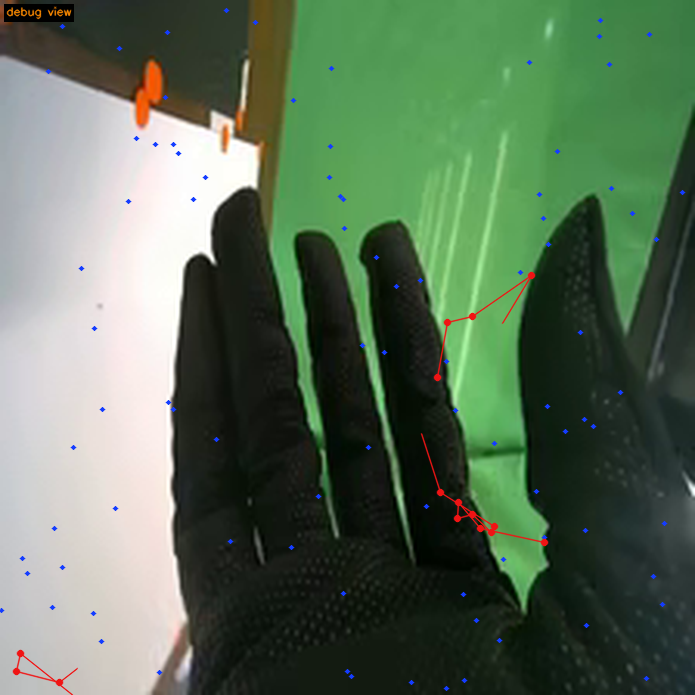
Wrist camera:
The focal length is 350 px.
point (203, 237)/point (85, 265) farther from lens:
point (203, 237)
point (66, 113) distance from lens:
7 inches
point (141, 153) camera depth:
9 inches
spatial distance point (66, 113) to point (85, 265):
2 inches
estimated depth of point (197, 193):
12 inches
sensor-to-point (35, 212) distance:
7 inches
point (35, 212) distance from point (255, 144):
11 inches
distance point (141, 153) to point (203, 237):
4 inches
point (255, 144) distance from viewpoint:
16 inches
